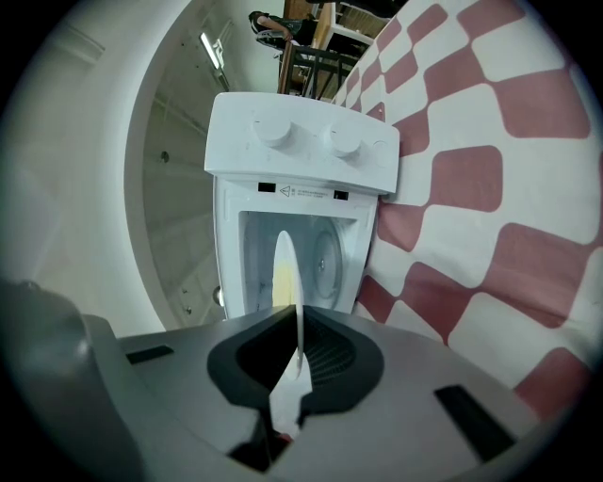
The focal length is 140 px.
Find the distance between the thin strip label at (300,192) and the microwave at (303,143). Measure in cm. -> about 6.3 centimeters
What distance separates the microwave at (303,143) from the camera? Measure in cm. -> about 13.8 centimeters
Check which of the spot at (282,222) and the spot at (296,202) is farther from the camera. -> the spot at (282,222)
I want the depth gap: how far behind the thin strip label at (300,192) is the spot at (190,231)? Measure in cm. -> about 323.1 centimeters
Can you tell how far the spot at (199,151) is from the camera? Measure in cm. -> about 309.9 centimeters
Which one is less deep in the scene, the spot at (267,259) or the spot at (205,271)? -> the spot at (267,259)
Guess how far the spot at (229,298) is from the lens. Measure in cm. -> about 20.8 centimeters
